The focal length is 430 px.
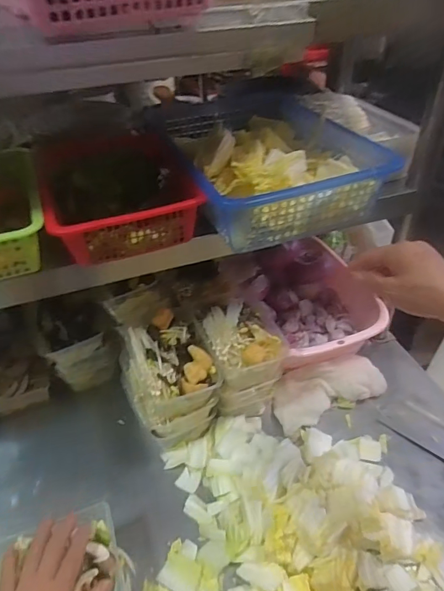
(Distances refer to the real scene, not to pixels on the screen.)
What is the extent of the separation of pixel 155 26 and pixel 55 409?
2.112ft

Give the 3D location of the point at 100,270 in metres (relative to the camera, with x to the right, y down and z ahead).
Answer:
(-0.271, -0.055, 0.961)

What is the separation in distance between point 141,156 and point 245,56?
11.58 inches

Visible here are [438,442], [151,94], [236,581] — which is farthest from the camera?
[151,94]

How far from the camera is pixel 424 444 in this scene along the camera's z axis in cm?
71.4

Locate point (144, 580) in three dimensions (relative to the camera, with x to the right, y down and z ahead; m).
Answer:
(-0.102, 0.377, 0.569)

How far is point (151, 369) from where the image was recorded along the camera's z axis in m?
0.630

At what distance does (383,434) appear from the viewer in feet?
2.390

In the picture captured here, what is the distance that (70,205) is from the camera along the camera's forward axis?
60.4cm

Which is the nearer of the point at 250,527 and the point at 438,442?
the point at 250,527

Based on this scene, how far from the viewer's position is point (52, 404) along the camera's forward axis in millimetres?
792

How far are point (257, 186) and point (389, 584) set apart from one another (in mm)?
535

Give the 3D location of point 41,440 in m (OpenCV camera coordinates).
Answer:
(-0.309, 0.248, 0.735)

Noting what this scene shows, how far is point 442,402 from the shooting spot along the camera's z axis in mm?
779

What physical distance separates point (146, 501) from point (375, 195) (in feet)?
1.835

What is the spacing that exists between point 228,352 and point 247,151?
291 millimetres

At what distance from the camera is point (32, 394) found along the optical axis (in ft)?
2.521

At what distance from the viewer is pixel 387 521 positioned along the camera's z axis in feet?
1.871

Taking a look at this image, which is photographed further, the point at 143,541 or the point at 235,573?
the point at 143,541

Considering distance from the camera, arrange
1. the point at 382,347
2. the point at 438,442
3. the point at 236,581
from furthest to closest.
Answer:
the point at 382,347 → the point at 438,442 → the point at 236,581

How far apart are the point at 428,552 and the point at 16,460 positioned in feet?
2.074

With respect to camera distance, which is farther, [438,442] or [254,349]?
[438,442]

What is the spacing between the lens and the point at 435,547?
0.584m
